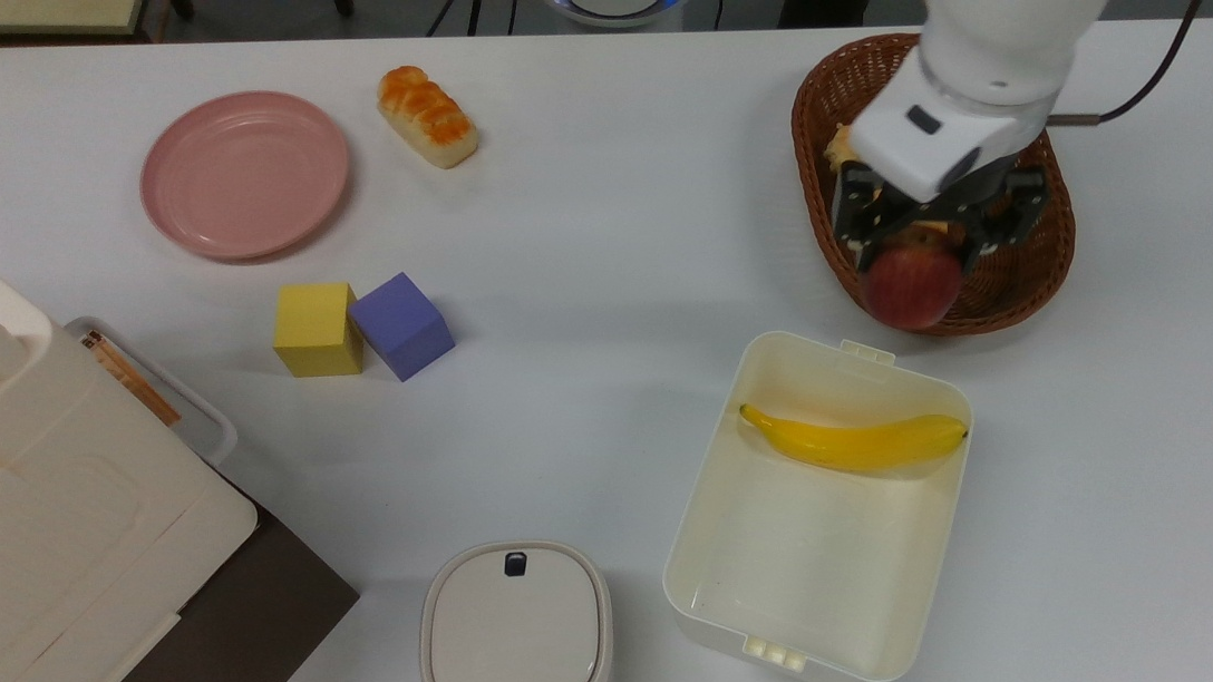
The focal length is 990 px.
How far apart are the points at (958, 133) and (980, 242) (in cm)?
17.8
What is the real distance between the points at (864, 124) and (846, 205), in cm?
11.9
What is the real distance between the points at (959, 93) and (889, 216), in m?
0.159
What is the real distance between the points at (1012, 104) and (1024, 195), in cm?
14.3
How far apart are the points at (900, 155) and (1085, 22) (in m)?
0.115
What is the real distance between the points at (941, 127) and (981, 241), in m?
0.178
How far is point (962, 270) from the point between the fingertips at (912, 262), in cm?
3.9
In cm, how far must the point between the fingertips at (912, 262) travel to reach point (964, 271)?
4.0
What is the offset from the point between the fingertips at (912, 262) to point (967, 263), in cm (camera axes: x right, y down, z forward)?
3.7, 0.4, -2.0
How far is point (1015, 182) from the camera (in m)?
0.684
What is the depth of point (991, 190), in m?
0.645
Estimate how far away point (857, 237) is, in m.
0.739
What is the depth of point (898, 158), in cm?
57.1
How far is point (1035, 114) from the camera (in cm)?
57.3
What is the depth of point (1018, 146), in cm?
59.7
